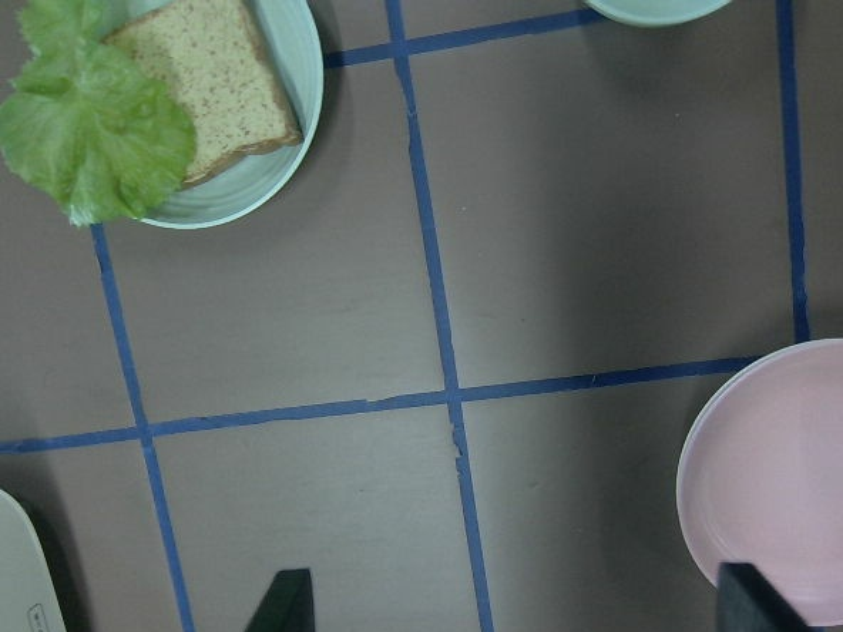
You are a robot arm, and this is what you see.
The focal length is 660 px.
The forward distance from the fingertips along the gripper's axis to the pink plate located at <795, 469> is 11.4in.
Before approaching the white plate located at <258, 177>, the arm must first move 6.1in left and 5.5in up.
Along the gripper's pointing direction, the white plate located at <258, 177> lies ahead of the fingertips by 12.5in.
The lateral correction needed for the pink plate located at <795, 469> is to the right.
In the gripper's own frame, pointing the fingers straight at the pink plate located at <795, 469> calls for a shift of 8.5in right and 2.4in down.
